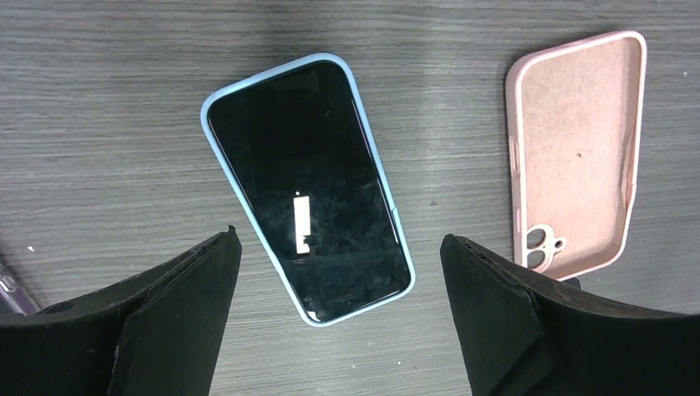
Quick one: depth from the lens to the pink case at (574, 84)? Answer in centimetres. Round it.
20 centimetres.
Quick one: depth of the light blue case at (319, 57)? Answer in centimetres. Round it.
16 centimetres.
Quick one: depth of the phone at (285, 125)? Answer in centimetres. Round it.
17 centimetres.
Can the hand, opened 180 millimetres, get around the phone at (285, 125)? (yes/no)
Yes.
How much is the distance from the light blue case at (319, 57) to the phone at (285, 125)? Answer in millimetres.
36 millimetres.
